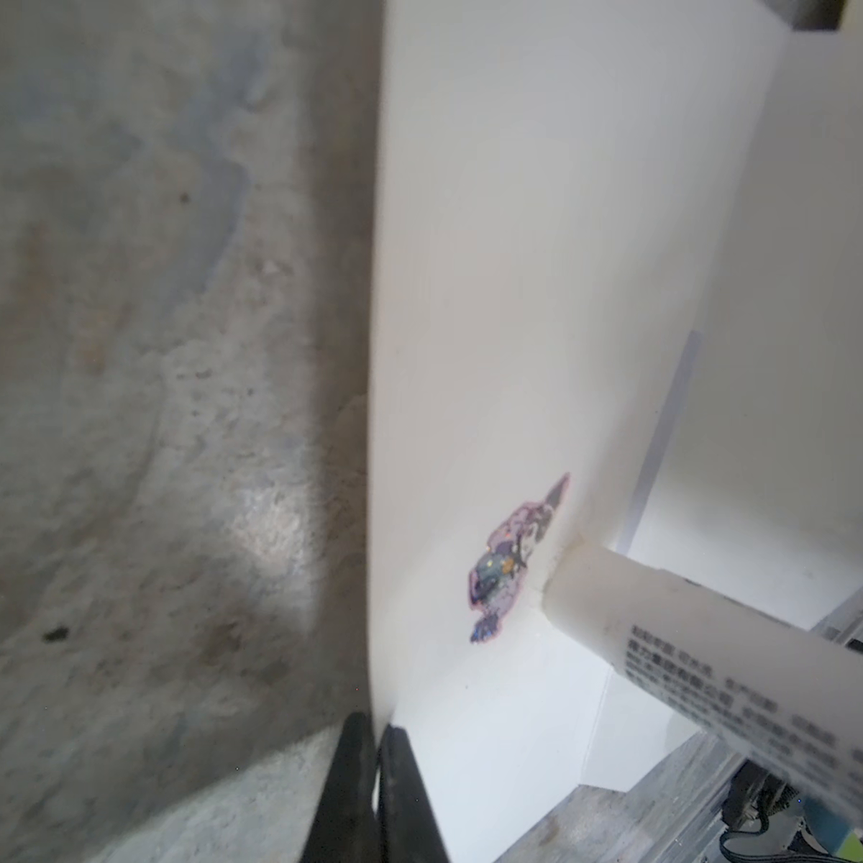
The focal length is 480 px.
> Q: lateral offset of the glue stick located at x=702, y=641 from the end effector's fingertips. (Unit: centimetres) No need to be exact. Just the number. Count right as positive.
+7
